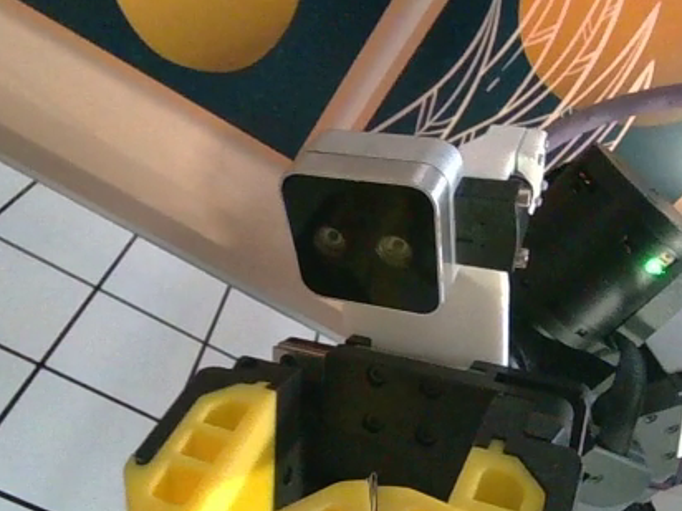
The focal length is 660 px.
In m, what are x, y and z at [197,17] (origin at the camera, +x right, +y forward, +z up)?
(-0.131, 0.611, 0.218)

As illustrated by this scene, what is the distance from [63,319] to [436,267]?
0.415m

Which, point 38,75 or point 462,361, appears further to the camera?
point 38,75

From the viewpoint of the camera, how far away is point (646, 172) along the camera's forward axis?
648 millimetres

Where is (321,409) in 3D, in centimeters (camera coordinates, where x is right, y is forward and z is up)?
(-0.6, 19.8, -4.7)

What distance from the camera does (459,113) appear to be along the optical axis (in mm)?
635

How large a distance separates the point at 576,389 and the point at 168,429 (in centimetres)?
11.1

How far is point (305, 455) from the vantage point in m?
0.199

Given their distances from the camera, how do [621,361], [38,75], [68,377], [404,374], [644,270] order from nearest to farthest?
1. [404,374]
2. [644,270]
3. [621,361]
4. [68,377]
5. [38,75]

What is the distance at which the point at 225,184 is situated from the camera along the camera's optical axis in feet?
2.269

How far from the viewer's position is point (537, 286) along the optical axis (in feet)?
0.781

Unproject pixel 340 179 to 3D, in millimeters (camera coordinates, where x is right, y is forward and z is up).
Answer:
(0, 157, 18)

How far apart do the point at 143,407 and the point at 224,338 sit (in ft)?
0.387

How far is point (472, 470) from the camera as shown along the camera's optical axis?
14.9 cm

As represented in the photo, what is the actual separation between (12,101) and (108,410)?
370 mm

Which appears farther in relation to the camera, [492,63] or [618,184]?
[492,63]

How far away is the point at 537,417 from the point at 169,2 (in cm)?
56.0

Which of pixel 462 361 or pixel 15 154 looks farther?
pixel 15 154

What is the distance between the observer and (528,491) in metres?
0.143

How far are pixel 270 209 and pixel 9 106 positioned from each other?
0.279 meters

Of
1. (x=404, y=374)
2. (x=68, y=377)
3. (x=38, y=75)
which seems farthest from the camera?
(x=38, y=75)

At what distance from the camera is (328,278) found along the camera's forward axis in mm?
178

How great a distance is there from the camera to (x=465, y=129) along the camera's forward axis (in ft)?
2.108
